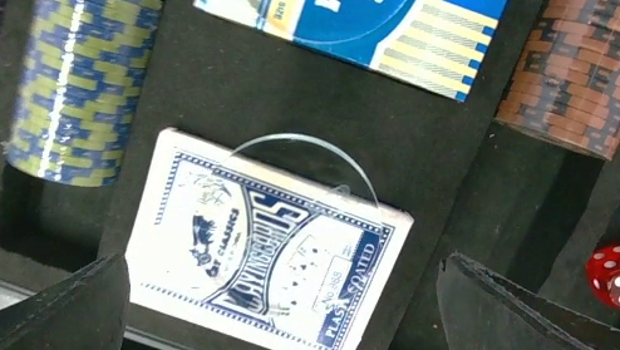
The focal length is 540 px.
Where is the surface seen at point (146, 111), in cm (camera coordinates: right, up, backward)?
(-5.6, 2.2, -18.5)

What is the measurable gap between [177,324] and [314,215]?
7.0 cm

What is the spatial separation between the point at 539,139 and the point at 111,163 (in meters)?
0.156

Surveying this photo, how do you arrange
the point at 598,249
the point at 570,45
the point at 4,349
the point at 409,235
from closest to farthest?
the point at 4,349
the point at 570,45
the point at 409,235
the point at 598,249

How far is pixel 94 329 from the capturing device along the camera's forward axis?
0.117 meters

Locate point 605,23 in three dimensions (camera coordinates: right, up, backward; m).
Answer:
(0.085, 0.044, -0.161)

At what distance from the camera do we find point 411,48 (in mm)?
171

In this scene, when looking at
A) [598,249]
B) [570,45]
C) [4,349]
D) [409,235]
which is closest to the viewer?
[4,349]

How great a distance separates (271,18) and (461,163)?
79 mm

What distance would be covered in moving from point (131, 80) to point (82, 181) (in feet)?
0.123

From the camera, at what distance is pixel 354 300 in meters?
0.191

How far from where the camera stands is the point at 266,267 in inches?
7.34

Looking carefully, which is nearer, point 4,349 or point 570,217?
point 4,349

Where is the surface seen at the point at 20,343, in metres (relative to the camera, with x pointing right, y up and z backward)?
(-0.047, -0.027, -0.085)

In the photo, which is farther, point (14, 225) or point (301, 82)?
point (14, 225)

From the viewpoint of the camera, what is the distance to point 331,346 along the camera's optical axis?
19.6cm

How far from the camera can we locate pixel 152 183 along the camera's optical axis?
0.607 feet

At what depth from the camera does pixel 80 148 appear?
0.574ft

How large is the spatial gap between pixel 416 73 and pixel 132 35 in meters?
0.090

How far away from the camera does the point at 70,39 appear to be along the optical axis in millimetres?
165

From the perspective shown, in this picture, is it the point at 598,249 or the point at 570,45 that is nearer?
the point at 570,45

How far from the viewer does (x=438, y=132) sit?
0.604 ft

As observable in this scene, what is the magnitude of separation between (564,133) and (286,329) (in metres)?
0.112
